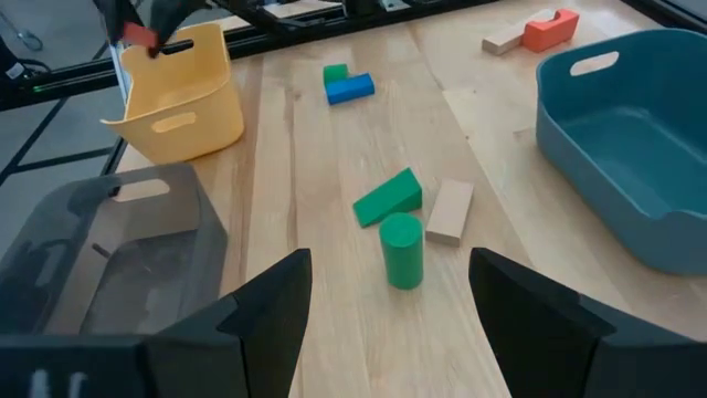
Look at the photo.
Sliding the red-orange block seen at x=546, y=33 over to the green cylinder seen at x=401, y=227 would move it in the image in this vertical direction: down.
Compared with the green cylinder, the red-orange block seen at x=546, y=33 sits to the right in the photo.
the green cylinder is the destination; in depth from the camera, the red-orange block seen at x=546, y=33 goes closer
